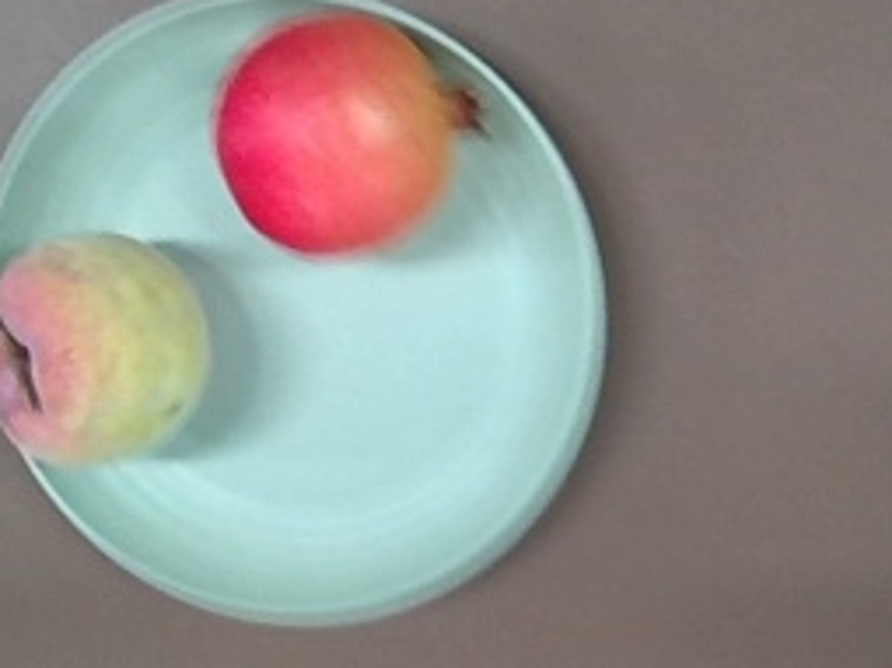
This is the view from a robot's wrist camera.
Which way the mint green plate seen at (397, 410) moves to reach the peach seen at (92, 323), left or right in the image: left.
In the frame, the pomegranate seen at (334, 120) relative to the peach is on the right.
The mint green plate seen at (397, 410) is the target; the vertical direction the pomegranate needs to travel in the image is down.
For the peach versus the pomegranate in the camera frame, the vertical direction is down.
